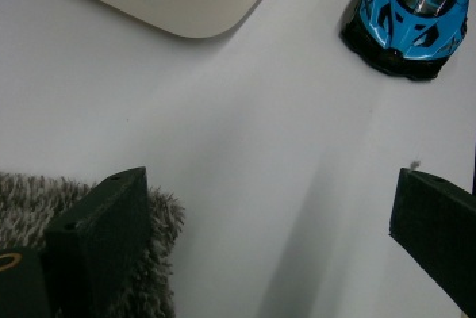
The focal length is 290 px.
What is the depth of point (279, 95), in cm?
16.8
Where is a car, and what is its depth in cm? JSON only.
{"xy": [405, 34], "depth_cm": 17.4}
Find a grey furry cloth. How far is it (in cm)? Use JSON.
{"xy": [11, 203], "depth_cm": 10.6}
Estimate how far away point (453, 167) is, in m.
0.165
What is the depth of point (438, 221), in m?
0.077
